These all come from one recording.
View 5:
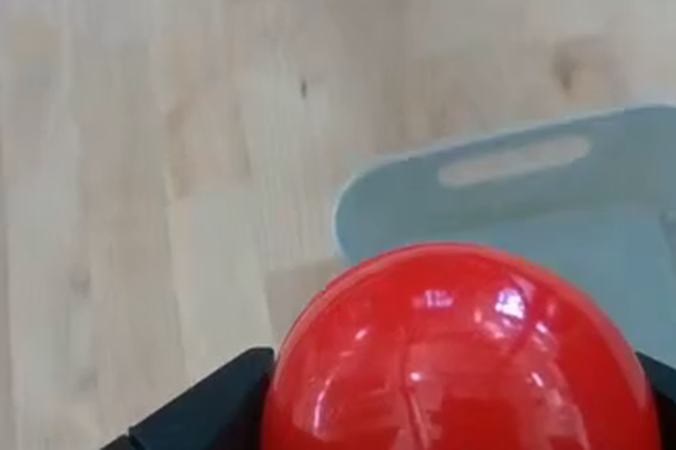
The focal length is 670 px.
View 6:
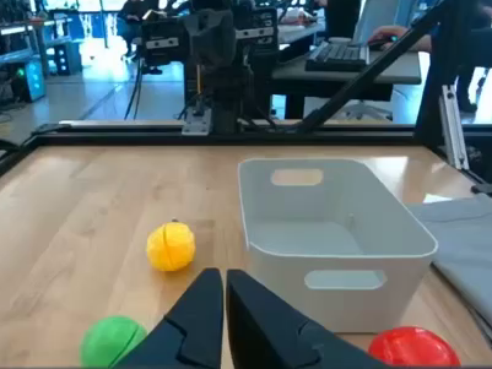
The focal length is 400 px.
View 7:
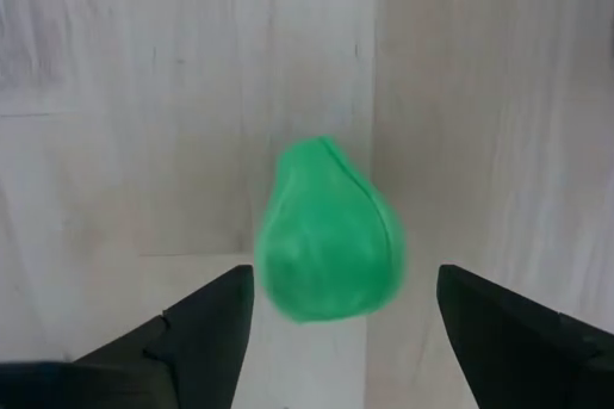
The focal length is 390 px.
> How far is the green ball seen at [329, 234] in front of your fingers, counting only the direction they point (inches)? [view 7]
0.2 in.
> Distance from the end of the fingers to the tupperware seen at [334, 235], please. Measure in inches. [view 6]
14.5 in.
